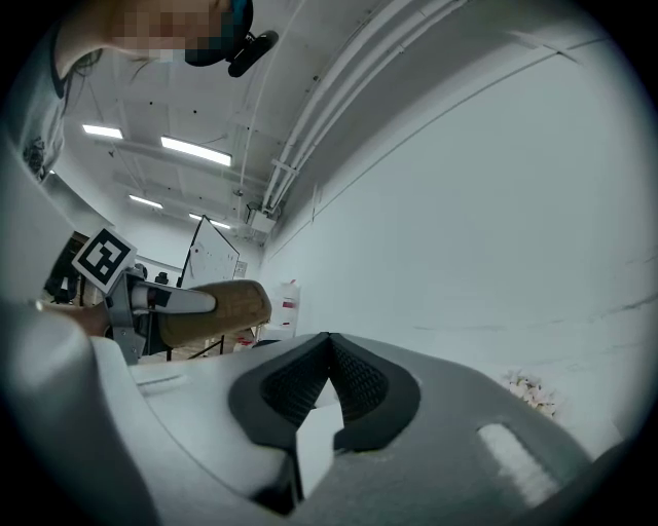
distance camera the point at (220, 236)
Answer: 4.9 feet.
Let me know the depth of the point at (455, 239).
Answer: 1.6 feet.
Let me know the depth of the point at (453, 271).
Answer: 1.5 feet.
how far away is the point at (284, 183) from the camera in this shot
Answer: 6.6 feet.
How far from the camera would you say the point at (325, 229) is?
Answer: 4.7 feet.
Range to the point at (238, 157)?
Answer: 7.8 feet.
